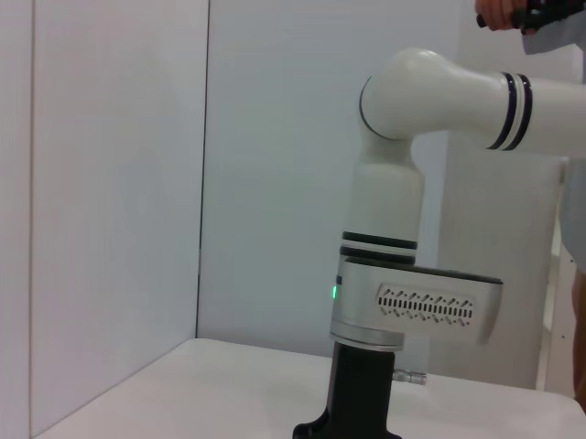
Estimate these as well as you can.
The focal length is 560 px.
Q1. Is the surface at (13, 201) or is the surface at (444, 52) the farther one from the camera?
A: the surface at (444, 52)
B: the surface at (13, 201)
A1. A: the surface at (444, 52)

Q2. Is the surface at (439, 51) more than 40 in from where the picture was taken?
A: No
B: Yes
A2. A: No

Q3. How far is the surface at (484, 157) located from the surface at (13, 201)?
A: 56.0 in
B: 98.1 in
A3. A: 56.0 in

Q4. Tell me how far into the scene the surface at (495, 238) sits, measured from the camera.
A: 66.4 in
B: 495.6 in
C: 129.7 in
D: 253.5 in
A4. A: 66.4 in

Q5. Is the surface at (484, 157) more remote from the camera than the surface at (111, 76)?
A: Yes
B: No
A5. A: Yes

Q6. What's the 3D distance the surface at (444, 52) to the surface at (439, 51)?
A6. 0.3 in

